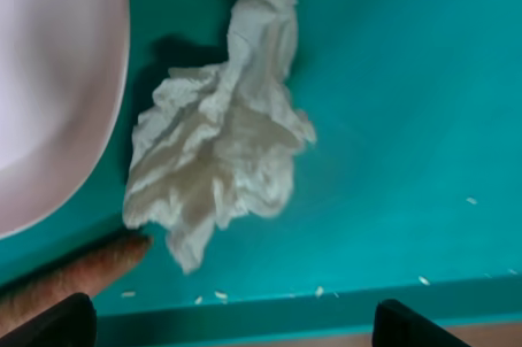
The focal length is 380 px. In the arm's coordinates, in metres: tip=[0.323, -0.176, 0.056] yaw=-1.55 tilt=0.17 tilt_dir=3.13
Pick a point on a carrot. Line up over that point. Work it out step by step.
Carrot: at (94, 270)
Spot straight below the gripper: (234, 223)
Gap right in the image ≈ -0.058 m
Gap up in the image ≈ -0.039 m
Image right, in the arm's axes = (cos(yaw), sin(yaw)) = (cos(-1.55), sin(-1.55)) = (0.021, -1.000)
Image up, in the arm's axes = (-sin(yaw), cos(yaw)) = (1.000, 0.021)
Move = gap right × image right + gap up × image up = -0.058 × (0.021, -1.000) + (-0.039) × (1.000, 0.021) = (-0.040, 0.057) m
Target = tip + move = (0.323, -0.176) + (-0.040, 0.057) = (0.283, -0.119) m
Length of the move = √((-0.040)² + 0.057²) = 0.070 m
Lined up before the move (within 0.02 m)? 0.070 ≥ 0.02, so no
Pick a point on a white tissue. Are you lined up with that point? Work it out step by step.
White tissue: at (220, 135)
Spot straight below the gripper: (234, 223)
Gap right in the image ≈ -0.005 m
Gap up in the image ≈ 0.028 m
Image right, in the arm's axes = (cos(yaw), sin(yaw)) = (cos(-1.55), sin(-1.55)) = (0.021, -1.000)
Image up, in the arm's axes = (-sin(yaw), cos(yaw)) = (1.000, 0.021)
Move = gap right × image right + gap up × image up = -0.005 × (0.021, -1.000) + 0.028 × (1.000, 0.021) = (0.028, 0.006) m
Target = tip + move = (0.323, -0.176) + (0.028, 0.006) = (0.351, -0.170) m
Length of the move = √(0.028² + 0.006²) = 0.029 m
Lined up (within 0.02 m)? 0.029 ≥ 0.02, so no
